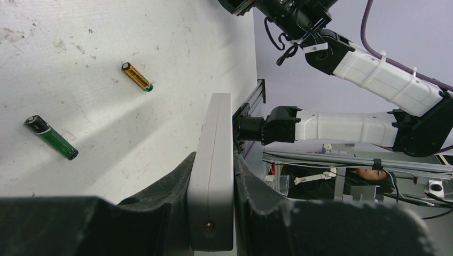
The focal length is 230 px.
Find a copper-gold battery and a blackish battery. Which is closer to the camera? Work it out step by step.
Copper-gold battery: pixel (127, 68), depth ≈ 23.8 cm
Blackish battery: pixel (43, 130), depth ≈ 16.7 cm
Depths: 16.7 < 23.8
Closer: blackish battery
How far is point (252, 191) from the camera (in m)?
0.08
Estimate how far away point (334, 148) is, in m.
0.89
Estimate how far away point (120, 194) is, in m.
0.25
